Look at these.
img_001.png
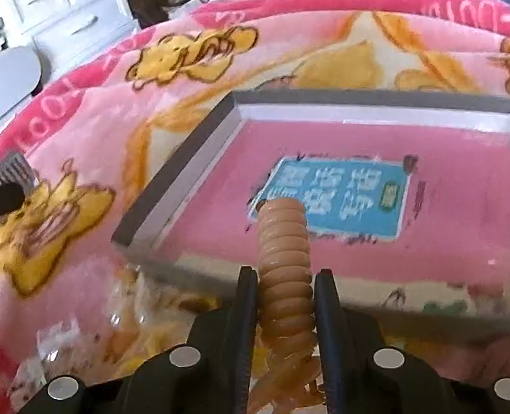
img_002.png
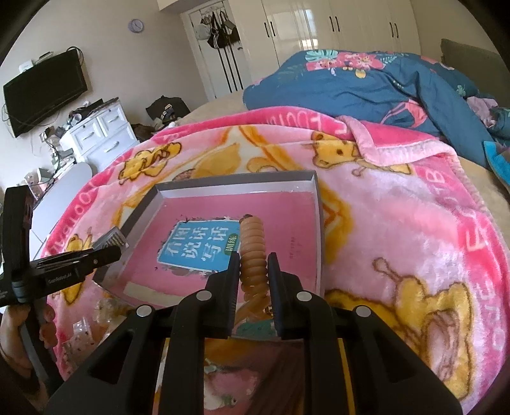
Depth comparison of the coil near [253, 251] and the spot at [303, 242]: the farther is the spot at [303, 242].
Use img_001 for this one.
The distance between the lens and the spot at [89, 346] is 10.6 inches.
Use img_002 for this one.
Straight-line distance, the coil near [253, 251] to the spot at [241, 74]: 131.9 inches.
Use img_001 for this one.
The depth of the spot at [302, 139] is 15.5 inches.
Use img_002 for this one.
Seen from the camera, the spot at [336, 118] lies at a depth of 15.4 inches.
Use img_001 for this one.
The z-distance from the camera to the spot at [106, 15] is 56.7 inches.
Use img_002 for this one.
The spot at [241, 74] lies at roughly 103.1 inches from the camera.
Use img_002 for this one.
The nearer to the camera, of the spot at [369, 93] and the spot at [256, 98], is the spot at [369, 93].
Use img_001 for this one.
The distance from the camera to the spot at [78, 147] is 20.0 inches.
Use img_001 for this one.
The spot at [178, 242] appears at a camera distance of 13.2 inches.
